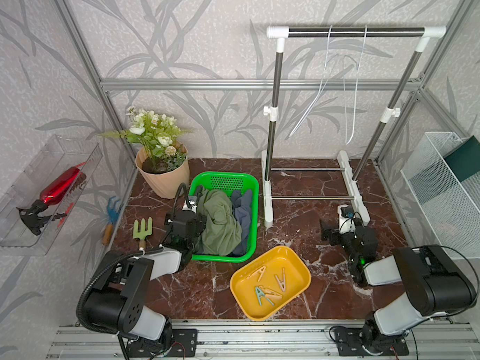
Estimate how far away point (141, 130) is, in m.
0.907
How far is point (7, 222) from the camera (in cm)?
61.2
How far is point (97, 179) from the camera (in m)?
0.984
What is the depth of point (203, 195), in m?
0.988
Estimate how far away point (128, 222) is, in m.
1.017
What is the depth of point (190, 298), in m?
0.834
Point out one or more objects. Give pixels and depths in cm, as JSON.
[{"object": "red spray bottle", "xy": [63, 185], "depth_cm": 67.8}, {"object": "white flower plant pot", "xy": [162, 156], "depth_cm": 99.5}, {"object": "yellow plastic tray", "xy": [271, 279], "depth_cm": 86.4}]
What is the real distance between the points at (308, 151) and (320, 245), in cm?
48.1
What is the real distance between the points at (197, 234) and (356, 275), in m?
0.505
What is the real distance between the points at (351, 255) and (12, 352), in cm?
92.2
